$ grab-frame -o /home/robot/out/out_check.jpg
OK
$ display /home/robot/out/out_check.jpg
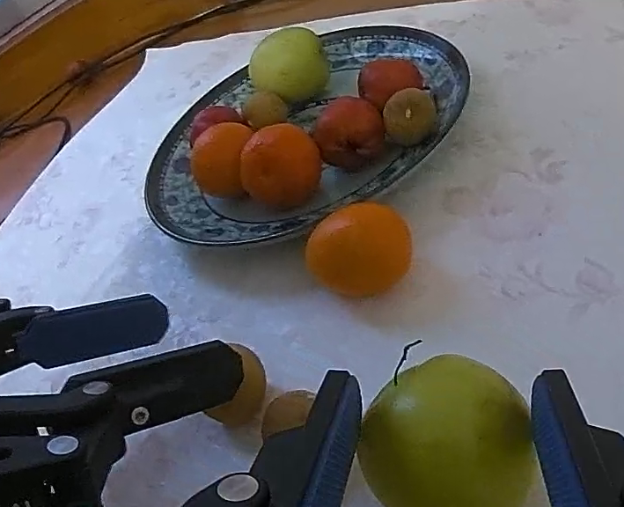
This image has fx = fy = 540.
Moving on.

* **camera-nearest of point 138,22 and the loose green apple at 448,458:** the loose green apple at 448,458
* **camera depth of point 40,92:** 60.2 cm
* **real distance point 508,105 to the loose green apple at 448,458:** 18.9 cm
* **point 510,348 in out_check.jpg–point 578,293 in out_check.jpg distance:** 3.0 cm
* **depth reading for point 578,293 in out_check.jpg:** 16.2 cm
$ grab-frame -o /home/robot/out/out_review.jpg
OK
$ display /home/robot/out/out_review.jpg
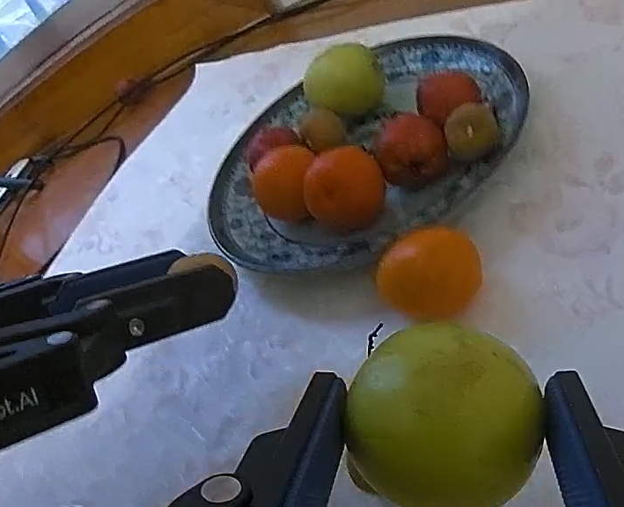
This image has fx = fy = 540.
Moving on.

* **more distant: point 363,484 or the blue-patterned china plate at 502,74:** the blue-patterned china plate at 502,74
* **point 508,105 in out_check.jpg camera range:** 24.2 cm
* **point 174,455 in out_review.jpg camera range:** 22.0 cm
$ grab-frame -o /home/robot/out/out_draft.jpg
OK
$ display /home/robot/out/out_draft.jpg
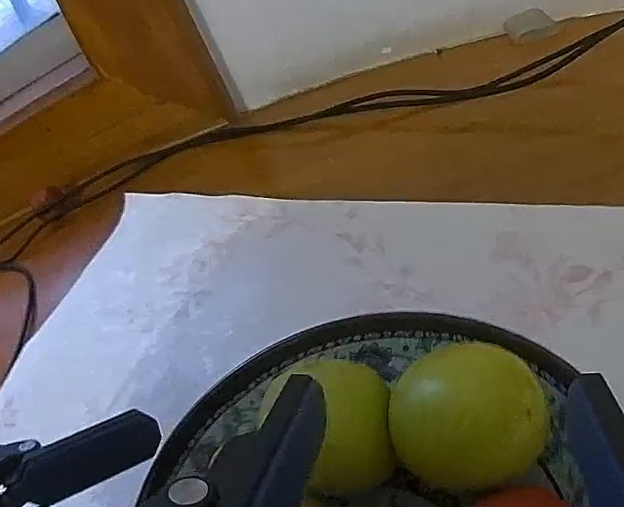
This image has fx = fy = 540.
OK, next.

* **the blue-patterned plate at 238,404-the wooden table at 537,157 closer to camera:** the blue-patterned plate
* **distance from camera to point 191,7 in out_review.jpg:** 54.7 cm
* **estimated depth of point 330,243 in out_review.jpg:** 24.4 cm
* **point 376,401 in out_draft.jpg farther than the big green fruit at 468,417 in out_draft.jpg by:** 2.0 cm
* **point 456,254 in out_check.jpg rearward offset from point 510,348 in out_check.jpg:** 3.4 cm
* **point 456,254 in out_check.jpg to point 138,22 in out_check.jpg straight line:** 51.1 cm
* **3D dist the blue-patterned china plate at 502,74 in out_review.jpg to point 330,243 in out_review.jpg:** 12.0 cm
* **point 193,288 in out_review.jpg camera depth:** 16.9 cm
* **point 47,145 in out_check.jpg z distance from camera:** 48.0 cm
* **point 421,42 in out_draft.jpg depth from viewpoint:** 38.8 cm
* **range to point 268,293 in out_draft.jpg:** 26.2 cm
